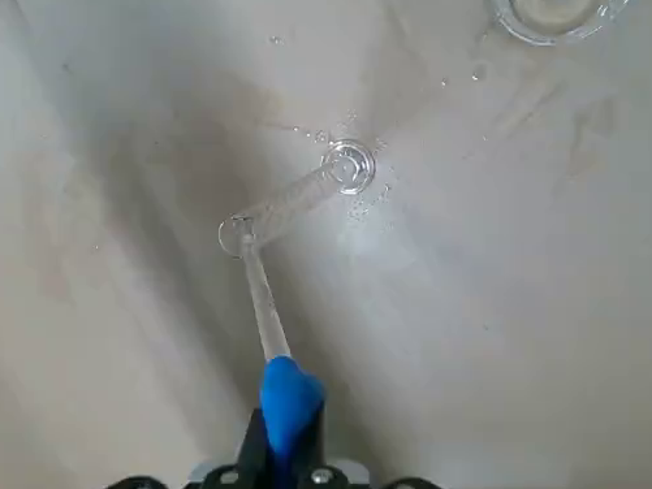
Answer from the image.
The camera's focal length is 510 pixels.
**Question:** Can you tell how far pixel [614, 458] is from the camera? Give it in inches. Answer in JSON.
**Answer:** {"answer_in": 21.9}

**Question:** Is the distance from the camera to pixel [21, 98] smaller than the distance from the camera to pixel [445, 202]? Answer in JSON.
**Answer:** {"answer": false}

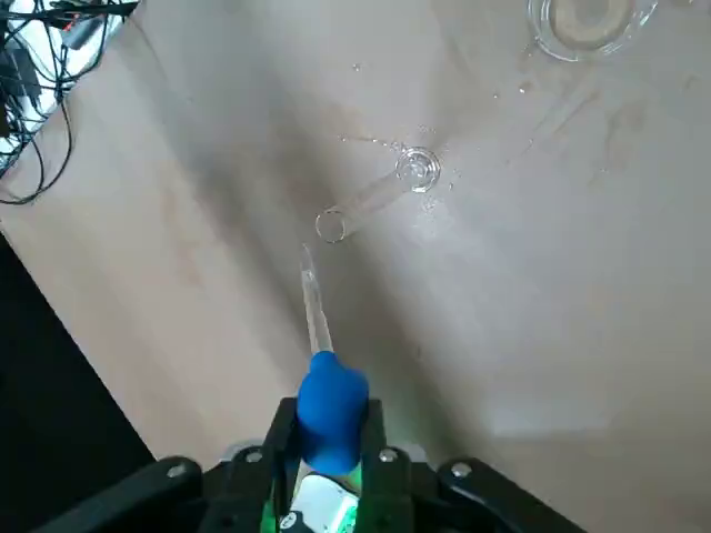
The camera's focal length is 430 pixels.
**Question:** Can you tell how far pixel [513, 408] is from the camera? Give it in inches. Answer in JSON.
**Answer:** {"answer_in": 26.1}

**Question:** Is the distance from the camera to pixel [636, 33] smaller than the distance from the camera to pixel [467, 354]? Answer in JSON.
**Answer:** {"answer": true}

